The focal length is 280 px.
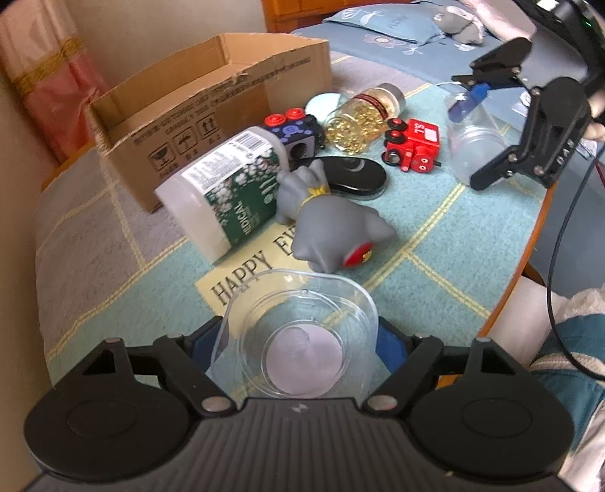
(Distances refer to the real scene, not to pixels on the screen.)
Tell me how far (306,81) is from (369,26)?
33.82 inches

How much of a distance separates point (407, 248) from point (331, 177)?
0.258 feet

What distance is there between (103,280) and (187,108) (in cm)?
16.0

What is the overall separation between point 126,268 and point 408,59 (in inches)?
33.44

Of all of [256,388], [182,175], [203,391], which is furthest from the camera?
[182,175]

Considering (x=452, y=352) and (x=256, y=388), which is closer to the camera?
(x=452, y=352)

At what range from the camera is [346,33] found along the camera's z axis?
2.537 ft

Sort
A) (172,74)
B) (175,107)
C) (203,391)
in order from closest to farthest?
(203,391), (175,107), (172,74)

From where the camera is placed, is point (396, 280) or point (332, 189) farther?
point (332, 189)

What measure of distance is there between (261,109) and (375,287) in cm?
19.5

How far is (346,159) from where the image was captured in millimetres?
221

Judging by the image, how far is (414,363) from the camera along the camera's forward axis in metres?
0.08

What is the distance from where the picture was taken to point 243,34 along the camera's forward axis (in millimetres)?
319

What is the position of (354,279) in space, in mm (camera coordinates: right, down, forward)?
(35, 16, 178)

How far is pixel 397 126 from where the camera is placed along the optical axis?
0.22m

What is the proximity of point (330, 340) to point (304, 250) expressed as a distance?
0.165 feet

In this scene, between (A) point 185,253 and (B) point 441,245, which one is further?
(A) point 185,253

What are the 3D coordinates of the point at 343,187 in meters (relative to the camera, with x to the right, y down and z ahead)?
(0.033, -0.051, 0.208)

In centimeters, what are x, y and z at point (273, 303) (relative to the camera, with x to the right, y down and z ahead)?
(-1.5, 2.7, 15.3)

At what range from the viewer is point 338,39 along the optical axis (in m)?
0.74

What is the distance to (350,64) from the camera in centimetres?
36.6

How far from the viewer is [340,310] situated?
147 millimetres

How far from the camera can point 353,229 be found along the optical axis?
0.15 meters
